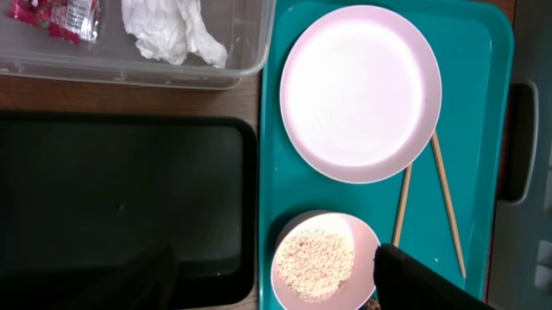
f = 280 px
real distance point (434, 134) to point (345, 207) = 14.0 cm.
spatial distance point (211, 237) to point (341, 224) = 14.5 cm.
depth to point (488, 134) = 35.1 cm.
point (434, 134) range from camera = 33.9 cm.
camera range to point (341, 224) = 31.7 cm.
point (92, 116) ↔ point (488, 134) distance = 45.1 cm.
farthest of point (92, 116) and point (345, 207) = Point (345, 207).
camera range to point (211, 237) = 30.5 cm.
